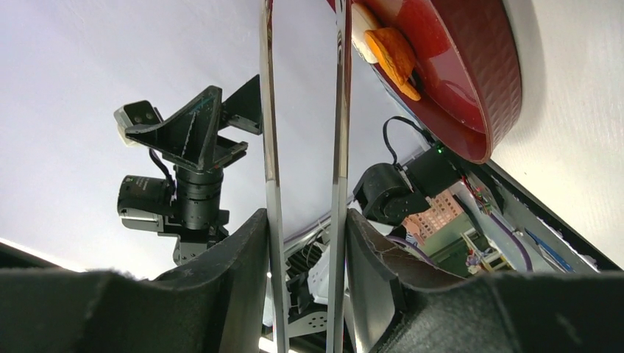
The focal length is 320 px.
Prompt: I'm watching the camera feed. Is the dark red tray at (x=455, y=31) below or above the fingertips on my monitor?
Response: Above.

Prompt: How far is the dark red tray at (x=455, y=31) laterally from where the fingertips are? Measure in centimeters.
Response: Right by 6.1 cm.

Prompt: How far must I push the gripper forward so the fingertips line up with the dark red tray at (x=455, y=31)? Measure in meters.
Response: Approx. 0.047 m.

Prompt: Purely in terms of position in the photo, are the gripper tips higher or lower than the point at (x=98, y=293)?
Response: Higher.

